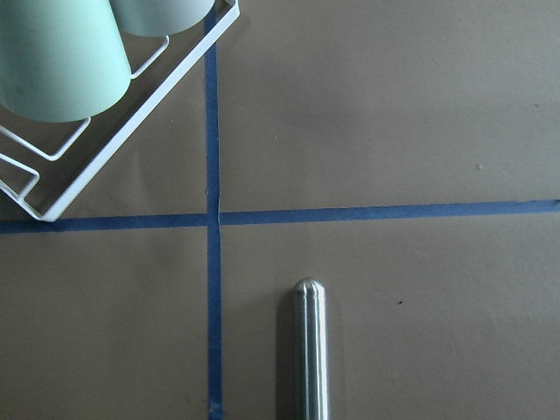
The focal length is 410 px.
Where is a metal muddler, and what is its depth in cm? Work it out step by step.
Pixel: (311, 362)
Edge pixels: (296, 349), (326, 349)
Size in the image = 326 - 296 = 30 px
True size ~ 2.1 cm
Depth = focal length * true size / size in the image = 410 * 2.1 / 30 = 28.7 cm
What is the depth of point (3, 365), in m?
0.288
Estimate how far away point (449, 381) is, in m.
0.290
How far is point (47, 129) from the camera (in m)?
0.315
